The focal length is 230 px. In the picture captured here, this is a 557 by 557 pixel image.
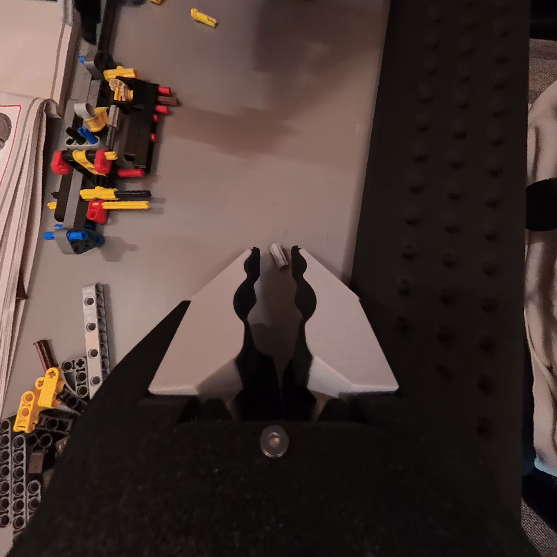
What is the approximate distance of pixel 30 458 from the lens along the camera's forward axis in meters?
0.132

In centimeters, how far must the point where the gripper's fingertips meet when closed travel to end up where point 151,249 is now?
8.7

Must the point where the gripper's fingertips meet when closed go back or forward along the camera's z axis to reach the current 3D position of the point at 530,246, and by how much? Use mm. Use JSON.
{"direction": "forward", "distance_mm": 21}

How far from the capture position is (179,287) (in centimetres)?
15.6

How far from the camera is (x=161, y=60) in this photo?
0.185 metres

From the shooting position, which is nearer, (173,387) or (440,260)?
(173,387)

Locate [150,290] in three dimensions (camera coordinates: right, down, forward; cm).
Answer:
(-8.5, 0.8, 15.5)

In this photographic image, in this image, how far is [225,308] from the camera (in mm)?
91

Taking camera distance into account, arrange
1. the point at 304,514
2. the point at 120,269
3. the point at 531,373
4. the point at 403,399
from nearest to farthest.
the point at 304,514, the point at 403,399, the point at 120,269, the point at 531,373

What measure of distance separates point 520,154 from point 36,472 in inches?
13.55

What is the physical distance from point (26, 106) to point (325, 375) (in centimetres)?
25.8

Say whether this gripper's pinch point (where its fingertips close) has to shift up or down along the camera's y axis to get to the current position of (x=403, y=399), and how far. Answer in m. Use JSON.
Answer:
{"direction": "down", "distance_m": 0.046}

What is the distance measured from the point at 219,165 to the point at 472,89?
0.178 meters

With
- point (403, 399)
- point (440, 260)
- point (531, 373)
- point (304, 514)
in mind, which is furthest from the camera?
point (531, 373)

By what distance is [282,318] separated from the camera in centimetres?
15.2

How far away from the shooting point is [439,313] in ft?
0.431

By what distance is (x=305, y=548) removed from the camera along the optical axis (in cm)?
3.7

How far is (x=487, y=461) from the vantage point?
0.389 feet

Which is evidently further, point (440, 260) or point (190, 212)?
point (190, 212)

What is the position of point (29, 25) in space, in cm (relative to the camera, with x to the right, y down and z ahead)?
(-19.8, -20.1, 18.6)

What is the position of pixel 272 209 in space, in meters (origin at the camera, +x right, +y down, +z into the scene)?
(-0.004, -0.048, 0.164)

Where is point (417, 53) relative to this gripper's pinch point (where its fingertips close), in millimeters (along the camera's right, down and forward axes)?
(96, -141, 9)

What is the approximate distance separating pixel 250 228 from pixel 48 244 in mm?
139

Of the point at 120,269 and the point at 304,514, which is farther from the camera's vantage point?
the point at 120,269

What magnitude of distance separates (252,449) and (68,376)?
0.155 metres

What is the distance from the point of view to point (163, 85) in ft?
0.595

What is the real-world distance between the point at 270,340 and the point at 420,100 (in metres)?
0.186
